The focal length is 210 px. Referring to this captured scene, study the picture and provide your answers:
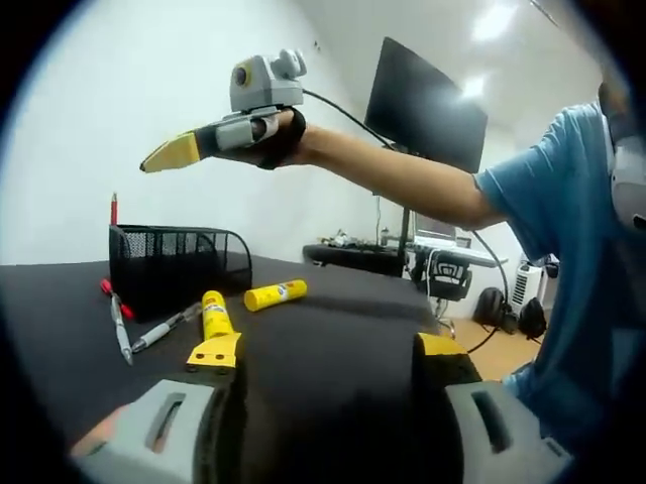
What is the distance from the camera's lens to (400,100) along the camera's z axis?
1.720 ft

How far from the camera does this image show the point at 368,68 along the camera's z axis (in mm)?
1486

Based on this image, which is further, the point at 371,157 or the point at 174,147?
the point at 371,157

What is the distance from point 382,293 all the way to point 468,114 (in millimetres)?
815

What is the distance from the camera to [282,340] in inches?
7.97

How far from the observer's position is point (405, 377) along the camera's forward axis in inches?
5.79

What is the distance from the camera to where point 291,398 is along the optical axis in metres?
0.12

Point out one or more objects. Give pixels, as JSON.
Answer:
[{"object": "mesh holder", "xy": [177, 265]}]

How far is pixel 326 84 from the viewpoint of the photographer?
1395mm

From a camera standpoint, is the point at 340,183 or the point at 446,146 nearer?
the point at 446,146

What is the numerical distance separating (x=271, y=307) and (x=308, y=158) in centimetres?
21.1

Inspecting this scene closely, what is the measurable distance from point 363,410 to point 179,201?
2.307 ft

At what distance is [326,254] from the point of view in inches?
54.03

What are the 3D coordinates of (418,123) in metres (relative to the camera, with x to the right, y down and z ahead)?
(0.297, -0.382, 0.571)

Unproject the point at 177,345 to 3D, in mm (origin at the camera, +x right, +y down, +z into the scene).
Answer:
(-138, 96, 144)

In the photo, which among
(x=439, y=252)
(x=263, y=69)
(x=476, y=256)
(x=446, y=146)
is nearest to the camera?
(x=263, y=69)

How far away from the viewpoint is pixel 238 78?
0.17m

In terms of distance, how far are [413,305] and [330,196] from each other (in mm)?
1413
